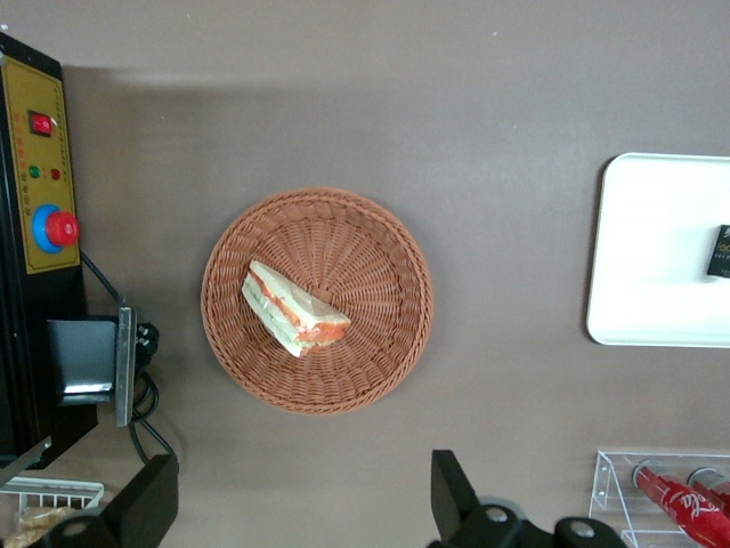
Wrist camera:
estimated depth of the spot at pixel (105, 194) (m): 0.586
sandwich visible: true
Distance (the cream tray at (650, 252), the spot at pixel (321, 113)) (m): 0.493
